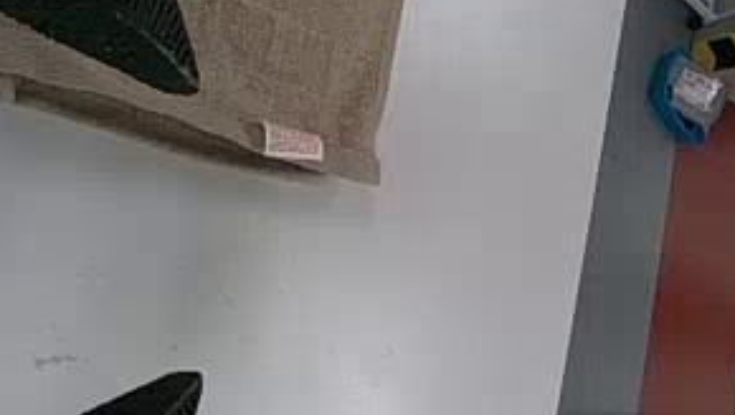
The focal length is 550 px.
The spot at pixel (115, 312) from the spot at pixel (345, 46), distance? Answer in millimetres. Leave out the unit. 171
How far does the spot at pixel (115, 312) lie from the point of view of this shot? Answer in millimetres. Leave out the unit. 241
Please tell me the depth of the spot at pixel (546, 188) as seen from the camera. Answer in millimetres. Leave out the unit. 384
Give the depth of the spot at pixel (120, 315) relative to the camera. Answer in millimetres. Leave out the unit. 242
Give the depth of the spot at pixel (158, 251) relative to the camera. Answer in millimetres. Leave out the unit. 250
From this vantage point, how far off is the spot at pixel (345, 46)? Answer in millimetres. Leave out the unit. 298
